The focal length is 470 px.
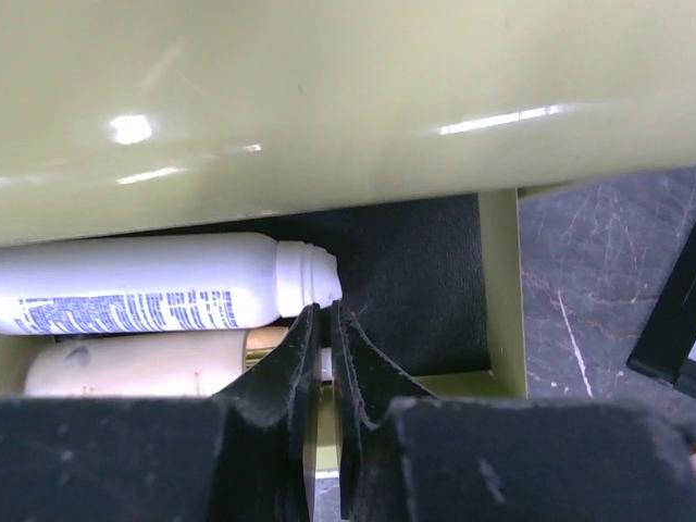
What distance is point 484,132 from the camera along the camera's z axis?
0.240ft

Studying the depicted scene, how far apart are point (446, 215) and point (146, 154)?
0.182 m

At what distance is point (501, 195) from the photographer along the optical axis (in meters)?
0.200

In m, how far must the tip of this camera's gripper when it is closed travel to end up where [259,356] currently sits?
0.071

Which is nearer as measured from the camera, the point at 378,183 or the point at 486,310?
the point at 378,183

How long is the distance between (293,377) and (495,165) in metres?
0.052

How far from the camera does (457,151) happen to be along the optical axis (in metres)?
0.075

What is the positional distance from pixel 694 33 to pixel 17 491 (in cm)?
9.3

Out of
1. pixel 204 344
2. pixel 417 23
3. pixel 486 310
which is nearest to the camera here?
pixel 417 23

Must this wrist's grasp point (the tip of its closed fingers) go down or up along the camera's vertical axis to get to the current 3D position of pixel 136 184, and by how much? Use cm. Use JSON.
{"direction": "up", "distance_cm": 3.0}

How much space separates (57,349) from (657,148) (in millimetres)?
238

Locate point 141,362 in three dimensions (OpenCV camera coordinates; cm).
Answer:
(-9.2, 4.5, 20.6)

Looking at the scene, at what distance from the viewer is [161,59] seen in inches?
2.78

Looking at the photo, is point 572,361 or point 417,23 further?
point 572,361

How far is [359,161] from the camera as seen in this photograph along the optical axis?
0.076 meters

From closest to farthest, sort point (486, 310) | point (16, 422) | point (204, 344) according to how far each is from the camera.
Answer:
point (16, 422) < point (204, 344) < point (486, 310)

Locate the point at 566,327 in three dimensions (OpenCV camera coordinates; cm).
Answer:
(11.5, 3.5, 25.2)

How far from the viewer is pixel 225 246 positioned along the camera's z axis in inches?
7.92

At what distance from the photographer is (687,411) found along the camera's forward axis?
0.253m

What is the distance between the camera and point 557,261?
0.251 m

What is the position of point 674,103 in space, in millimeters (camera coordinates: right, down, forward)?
(49, -24, 72)

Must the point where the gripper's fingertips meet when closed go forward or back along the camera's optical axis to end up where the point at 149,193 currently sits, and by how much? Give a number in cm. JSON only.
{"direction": "back", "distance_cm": 7.2}

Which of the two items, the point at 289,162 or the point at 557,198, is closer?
the point at 289,162

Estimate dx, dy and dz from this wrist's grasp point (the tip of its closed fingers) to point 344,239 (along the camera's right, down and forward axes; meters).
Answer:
(0.005, -0.028, 0.089)

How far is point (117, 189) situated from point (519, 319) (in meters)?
0.161

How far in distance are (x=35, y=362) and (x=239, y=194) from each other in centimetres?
18.9

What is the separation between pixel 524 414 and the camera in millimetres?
34
